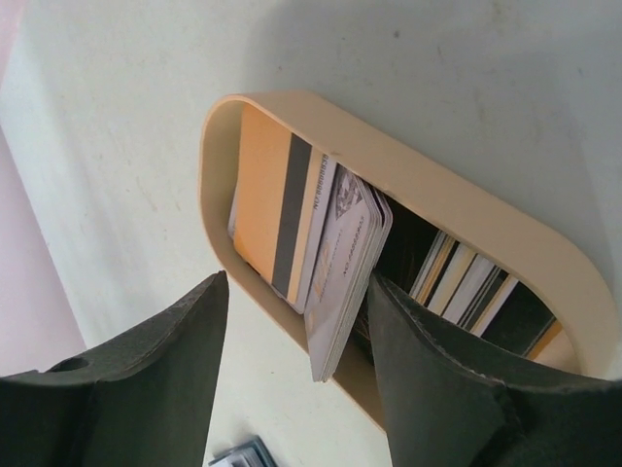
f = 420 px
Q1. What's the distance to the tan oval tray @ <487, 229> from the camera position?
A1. 0.130 m.

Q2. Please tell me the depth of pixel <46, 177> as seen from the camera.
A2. 0.658 m.

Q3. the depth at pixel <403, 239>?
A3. 0.157 m.

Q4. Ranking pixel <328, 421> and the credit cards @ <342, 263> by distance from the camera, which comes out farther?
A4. Pixel <328, 421>.

